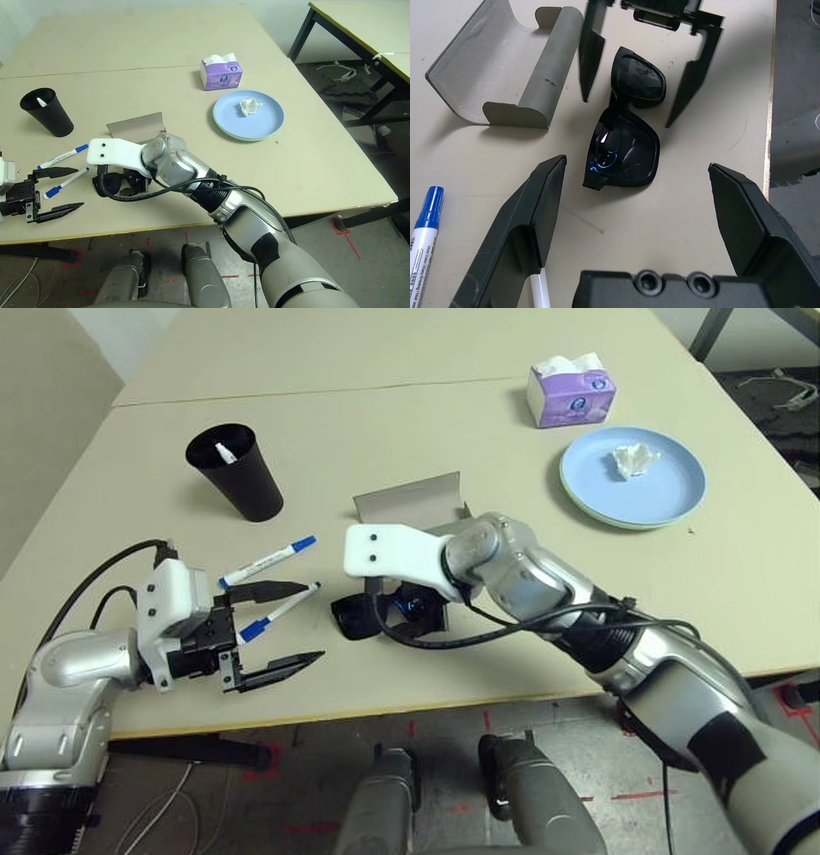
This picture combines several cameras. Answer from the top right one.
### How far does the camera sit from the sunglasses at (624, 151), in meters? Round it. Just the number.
0.19

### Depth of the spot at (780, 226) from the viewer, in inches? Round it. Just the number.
3

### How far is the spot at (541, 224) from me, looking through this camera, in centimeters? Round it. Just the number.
9

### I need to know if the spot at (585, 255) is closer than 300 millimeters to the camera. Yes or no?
Yes.

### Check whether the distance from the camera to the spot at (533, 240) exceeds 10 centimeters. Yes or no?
No.

